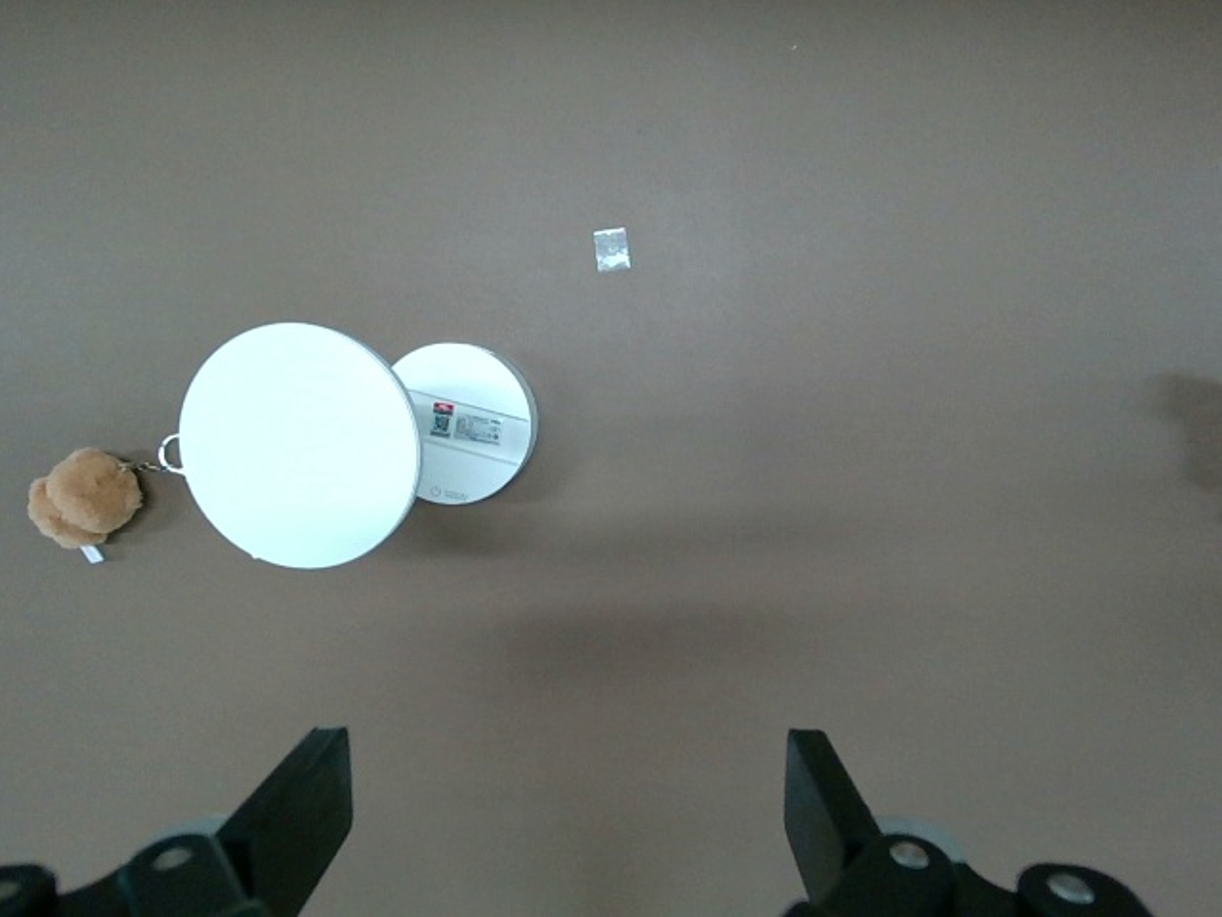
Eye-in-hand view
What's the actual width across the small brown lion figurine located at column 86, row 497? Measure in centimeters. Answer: I'd put it at 7.7 cm.
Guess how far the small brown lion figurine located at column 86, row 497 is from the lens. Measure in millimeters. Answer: Somewhere near 539 mm.
